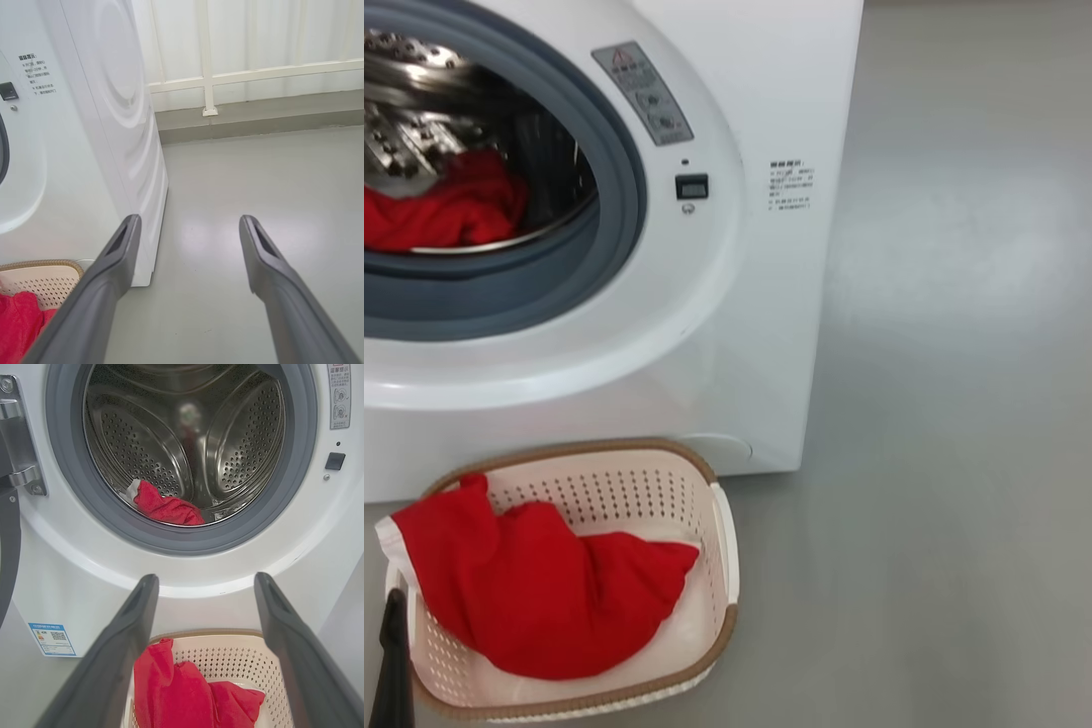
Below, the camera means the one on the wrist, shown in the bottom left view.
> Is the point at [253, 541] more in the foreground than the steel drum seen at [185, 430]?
yep
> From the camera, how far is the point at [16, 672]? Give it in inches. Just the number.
21.4
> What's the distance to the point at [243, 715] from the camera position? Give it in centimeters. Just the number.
42.8
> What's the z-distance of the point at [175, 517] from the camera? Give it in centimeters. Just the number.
44.6
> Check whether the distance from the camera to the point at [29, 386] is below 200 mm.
nope
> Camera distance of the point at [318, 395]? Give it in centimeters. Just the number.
26.4
